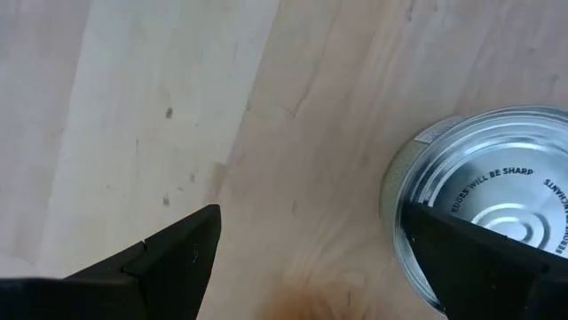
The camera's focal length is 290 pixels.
To aim at the can at column 480, row 168, where should the TCP go, across and up or down? I need it in cm. Format: JSON Count right and down as positive.
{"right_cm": 6.7, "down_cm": -1.4}
Please estimate how far the can at column 480, row 168 lies ahead of the gripper tips along its pointing axis. I need it in cm. Format: JSON
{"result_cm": 1.0}
